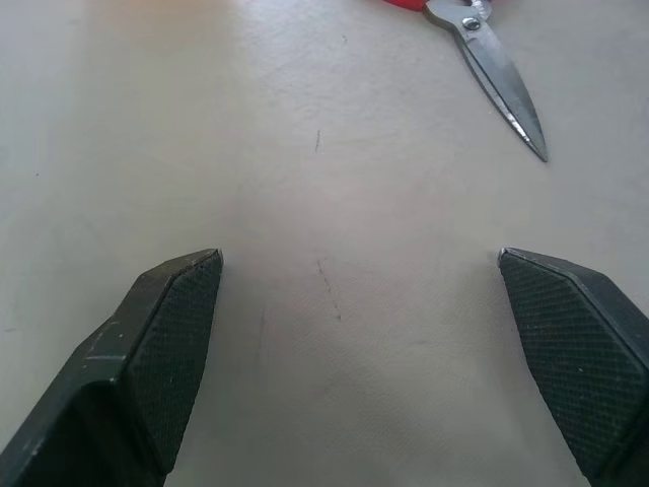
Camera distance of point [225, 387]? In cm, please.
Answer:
approximately 9 centimetres
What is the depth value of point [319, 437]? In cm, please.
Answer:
approximately 9 centimetres
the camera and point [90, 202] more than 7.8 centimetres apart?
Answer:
yes
